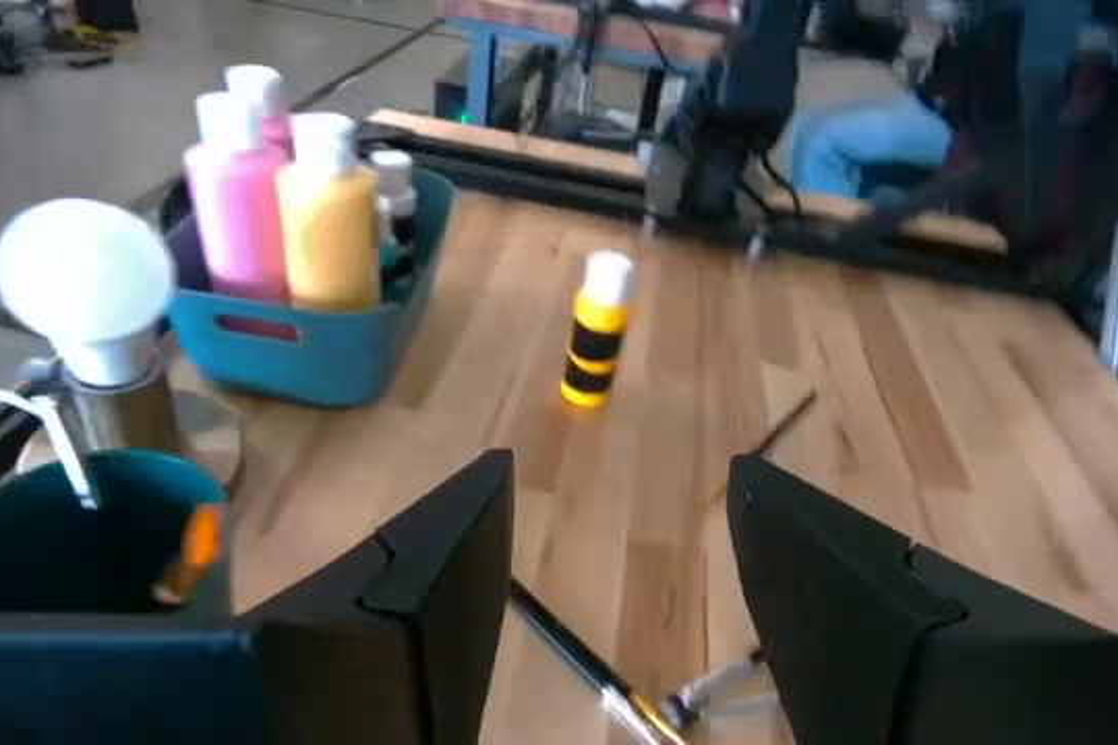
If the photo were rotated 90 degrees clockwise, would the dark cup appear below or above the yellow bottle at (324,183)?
Above
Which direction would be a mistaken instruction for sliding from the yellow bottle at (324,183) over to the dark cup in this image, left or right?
Right
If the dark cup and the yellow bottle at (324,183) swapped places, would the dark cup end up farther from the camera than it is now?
Yes
